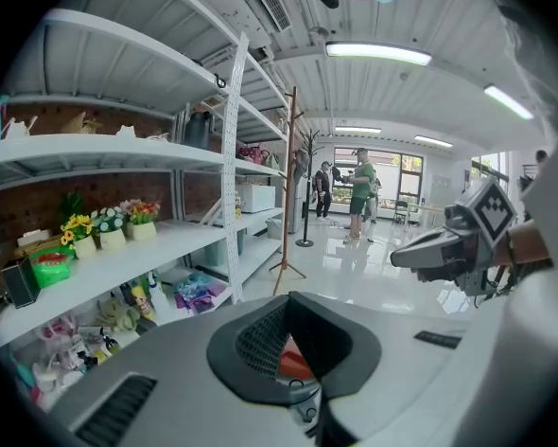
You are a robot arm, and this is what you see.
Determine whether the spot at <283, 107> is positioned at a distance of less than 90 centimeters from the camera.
No.

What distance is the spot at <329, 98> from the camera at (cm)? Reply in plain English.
About 218 centimeters.

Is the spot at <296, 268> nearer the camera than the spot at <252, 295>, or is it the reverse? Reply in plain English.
The spot at <252, 295> is closer.

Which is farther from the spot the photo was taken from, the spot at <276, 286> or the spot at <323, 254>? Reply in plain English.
The spot at <323, 254>.

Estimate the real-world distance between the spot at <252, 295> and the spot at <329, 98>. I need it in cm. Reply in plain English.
That's roughly 346 centimeters.

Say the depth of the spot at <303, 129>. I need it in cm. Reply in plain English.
Somewhere near 338 centimeters.

